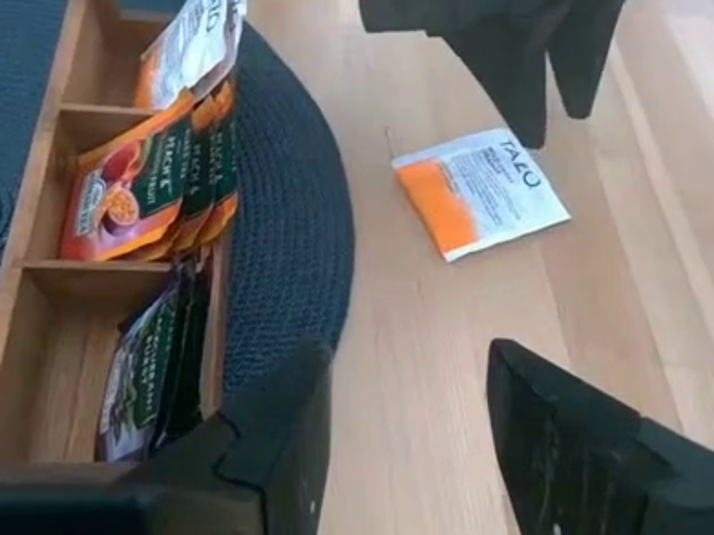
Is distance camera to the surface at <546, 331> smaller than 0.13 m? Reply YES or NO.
NO.

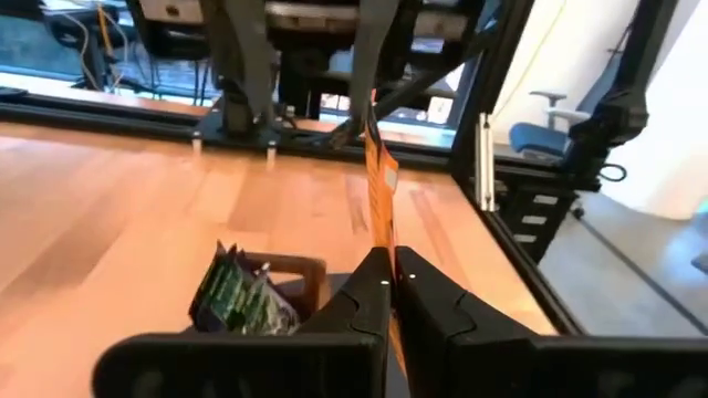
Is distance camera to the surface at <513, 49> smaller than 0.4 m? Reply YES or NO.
NO.

